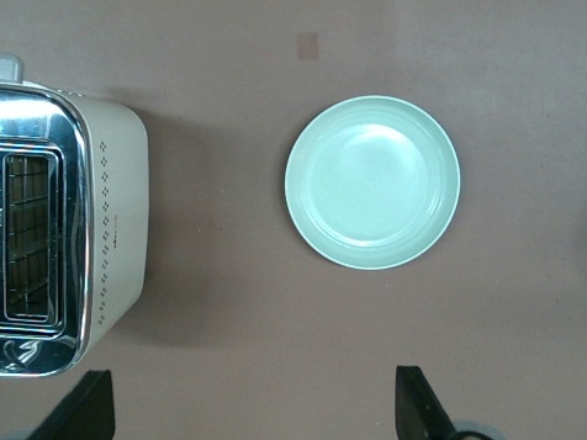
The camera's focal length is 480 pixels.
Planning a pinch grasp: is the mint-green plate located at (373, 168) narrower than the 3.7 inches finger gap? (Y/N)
N
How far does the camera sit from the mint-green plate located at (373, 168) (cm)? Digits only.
55.5
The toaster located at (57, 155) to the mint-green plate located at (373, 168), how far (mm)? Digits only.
333
